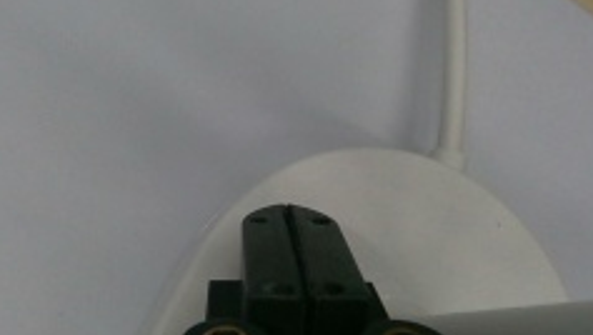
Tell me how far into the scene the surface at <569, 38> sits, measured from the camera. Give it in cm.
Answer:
21.2
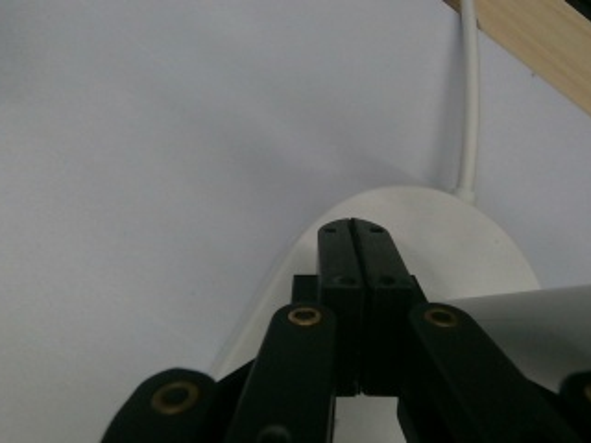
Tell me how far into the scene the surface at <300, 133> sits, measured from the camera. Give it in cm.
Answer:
16.5
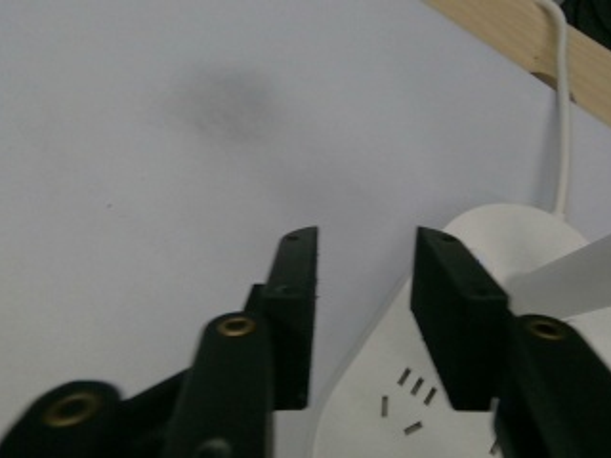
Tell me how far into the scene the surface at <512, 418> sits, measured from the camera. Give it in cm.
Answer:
6.5
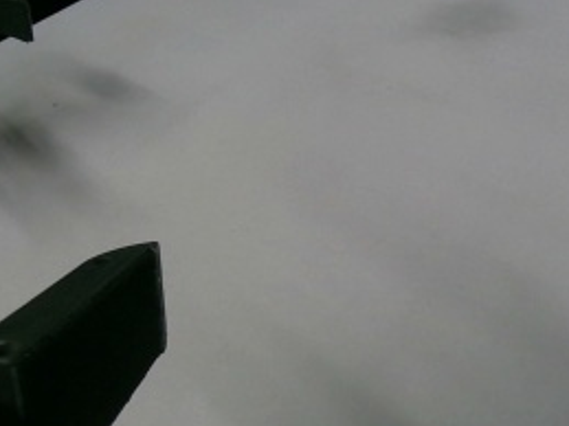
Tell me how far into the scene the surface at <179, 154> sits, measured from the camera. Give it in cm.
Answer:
30.2
